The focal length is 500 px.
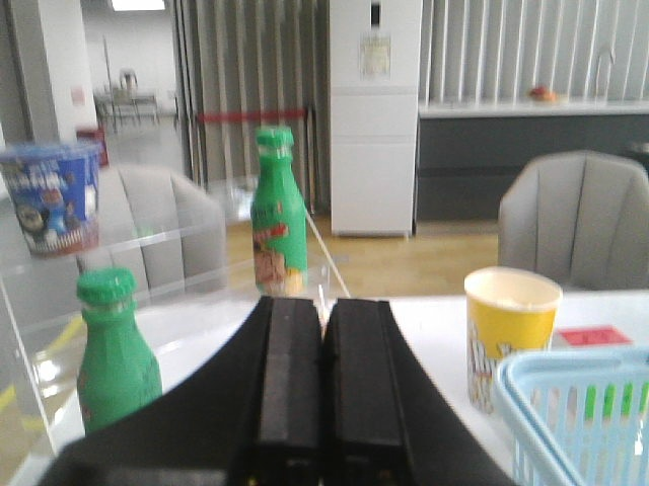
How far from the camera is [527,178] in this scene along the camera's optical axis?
1.734 meters

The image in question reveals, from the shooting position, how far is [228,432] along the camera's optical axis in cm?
6.9

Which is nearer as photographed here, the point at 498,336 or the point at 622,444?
the point at 622,444

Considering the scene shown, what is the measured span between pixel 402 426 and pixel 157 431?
1.35 inches

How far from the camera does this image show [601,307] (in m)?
0.967

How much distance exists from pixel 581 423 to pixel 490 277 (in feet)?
0.764

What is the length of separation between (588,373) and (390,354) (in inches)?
19.01

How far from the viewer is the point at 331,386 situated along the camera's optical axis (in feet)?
0.278

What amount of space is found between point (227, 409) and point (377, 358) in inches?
1.12

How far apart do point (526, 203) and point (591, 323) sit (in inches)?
34.64

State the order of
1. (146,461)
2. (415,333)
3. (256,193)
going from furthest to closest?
(415,333), (256,193), (146,461)

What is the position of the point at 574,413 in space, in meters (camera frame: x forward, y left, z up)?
(0.497, -0.247, -0.192)

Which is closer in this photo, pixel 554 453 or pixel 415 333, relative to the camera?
pixel 554 453

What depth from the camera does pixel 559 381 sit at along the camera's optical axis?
48.7 centimetres

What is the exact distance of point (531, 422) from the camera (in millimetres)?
402

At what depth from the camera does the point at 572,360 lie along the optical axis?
0.488 meters

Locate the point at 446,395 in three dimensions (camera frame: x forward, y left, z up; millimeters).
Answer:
(722, -175, -253)

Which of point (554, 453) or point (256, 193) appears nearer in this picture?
point (554, 453)

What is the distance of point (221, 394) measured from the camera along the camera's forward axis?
0.254 ft

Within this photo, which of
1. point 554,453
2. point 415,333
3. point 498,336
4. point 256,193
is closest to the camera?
point 554,453

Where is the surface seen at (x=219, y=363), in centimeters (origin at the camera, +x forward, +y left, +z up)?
(8.6, 1.8, -2.5)

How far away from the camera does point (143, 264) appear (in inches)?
54.16

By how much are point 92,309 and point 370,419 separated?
1.209ft
